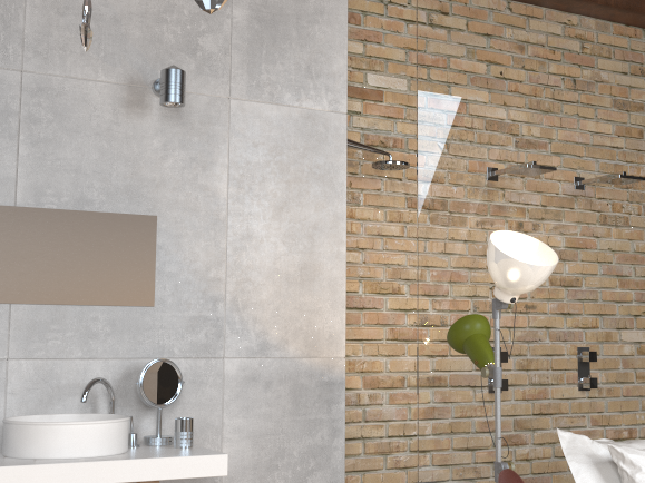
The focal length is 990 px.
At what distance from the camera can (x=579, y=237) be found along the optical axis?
4.34m

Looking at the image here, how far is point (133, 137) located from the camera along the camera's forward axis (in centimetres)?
416

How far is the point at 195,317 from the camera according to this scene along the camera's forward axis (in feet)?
13.8

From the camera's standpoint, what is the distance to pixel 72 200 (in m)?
4.03

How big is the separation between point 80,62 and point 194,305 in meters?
1.10

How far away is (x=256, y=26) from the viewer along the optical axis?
14.6 feet

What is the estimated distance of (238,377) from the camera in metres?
4.26

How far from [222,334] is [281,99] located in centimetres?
109

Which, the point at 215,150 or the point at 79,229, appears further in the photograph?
the point at 215,150

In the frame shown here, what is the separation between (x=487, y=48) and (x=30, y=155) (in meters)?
1.94

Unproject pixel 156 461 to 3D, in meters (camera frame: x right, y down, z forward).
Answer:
(-0.57, 0.76, 3.50)

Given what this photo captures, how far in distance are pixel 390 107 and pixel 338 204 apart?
2.96 feet

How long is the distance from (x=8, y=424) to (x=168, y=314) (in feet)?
2.71

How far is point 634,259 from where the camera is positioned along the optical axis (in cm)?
447

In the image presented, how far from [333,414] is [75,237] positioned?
1.37 metres

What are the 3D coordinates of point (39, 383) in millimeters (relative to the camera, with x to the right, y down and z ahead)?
(-1088, 547, 3913)

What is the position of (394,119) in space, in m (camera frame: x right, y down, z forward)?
(0.39, -0.65, 5.22)

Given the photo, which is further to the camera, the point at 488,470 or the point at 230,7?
the point at 230,7

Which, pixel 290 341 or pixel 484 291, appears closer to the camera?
pixel 484 291

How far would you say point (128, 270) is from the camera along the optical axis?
161 inches

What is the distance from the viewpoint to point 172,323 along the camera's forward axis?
164 inches
